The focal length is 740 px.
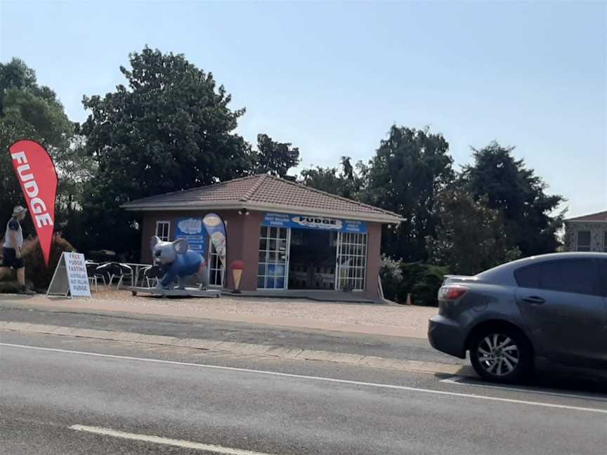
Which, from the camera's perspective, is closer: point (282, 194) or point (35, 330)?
point (35, 330)

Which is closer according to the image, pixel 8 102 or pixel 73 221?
pixel 73 221

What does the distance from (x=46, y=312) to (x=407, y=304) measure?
48.7 feet

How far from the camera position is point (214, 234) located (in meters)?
23.0

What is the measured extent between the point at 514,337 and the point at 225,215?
1544 cm

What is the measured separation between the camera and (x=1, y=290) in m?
19.2

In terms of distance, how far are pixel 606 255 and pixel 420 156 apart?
3768 centimetres

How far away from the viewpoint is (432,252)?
37.8 m

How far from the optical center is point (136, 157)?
29.1 m

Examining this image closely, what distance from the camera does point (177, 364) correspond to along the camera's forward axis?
9953 mm

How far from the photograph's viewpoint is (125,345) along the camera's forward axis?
11.8 m

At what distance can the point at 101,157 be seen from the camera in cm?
3044

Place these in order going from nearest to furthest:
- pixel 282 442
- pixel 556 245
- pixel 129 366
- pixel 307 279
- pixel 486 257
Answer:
pixel 282 442 < pixel 129 366 < pixel 307 279 < pixel 486 257 < pixel 556 245

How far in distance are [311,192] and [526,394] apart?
19163 millimetres

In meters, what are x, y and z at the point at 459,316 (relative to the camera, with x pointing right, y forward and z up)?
(2.02, 9.58, -1.15)

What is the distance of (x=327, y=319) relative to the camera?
16.1m

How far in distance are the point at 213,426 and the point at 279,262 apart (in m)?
17.5

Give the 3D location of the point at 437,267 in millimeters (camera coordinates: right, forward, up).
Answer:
(5227, 28938, -1578)

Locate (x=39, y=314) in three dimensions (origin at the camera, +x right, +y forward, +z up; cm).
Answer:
(-531, 1491, -176)

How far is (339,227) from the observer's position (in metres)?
25.4

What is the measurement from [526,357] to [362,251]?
56.7 feet

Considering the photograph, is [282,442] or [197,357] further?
[197,357]

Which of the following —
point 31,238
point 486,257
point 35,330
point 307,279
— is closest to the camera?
point 35,330
